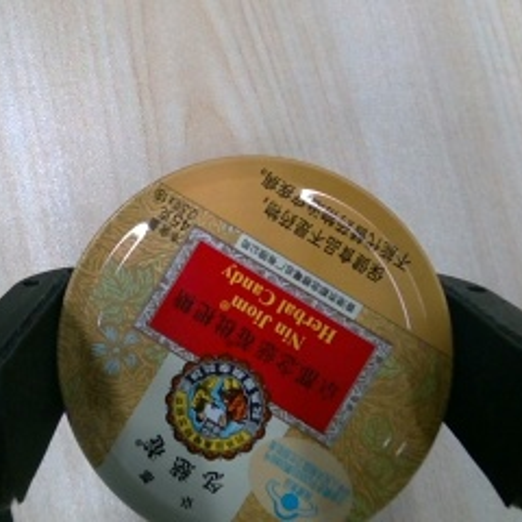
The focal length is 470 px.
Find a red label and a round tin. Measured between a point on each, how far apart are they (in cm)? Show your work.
Red label: pixel (227, 314), depth ≈ 7.9 cm
Round tin: pixel (253, 355), depth ≈ 7.8 cm
Offset across the image ≈ 0.8 cm
Depth offset = 7.9 - 7.8 = 0.1 cm
Straight-line distance = √(offset across the image² + depth offset²) = √(0.8² + 0.1²) = 0.8 cm
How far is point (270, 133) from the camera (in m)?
0.116
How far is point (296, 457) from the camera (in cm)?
7.8
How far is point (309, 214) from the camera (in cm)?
7.8
